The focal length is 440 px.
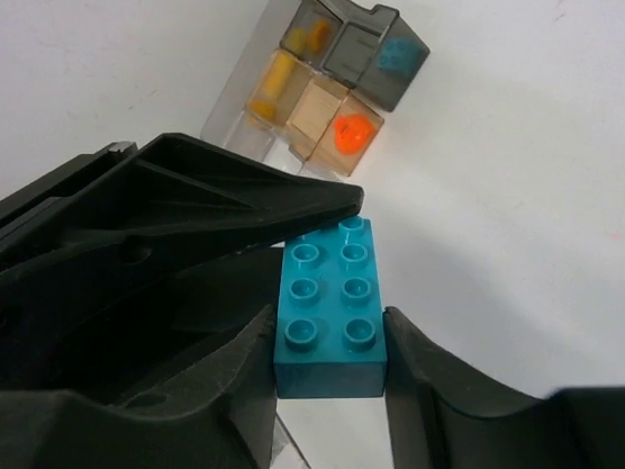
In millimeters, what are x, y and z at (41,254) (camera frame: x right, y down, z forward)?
(-74, 6, 123)

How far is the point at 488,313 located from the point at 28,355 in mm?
311

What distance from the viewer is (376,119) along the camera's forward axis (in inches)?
18.07

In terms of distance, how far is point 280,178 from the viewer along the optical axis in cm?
17.0

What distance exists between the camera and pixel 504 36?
0.388 meters

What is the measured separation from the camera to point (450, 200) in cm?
38.9

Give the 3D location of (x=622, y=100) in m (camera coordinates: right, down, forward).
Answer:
(0.224, -0.097, 0.307)

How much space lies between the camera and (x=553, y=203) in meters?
0.325

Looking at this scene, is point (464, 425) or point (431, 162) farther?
point (431, 162)

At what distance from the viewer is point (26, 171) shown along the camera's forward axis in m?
0.629

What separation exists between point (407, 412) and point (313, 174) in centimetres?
37.5

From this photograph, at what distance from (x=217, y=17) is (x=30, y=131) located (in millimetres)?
300

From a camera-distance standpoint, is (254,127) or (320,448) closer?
(320,448)

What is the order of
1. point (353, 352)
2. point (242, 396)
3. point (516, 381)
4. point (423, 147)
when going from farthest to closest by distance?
point (423, 147) → point (516, 381) → point (353, 352) → point (242, 396)

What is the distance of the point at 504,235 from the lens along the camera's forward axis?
1.135 ft

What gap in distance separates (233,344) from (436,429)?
5.5cm

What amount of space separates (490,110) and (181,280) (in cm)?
31.6

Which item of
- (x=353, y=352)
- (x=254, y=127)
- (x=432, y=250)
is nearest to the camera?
(x=353, y=352)

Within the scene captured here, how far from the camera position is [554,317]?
1.003 ft

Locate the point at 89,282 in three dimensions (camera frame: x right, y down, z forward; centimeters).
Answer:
(-6.0, 1.3, 12.1)

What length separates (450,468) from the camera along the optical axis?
6.1cm

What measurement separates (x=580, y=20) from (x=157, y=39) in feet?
1.734

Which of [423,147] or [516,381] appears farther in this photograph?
[423,147]
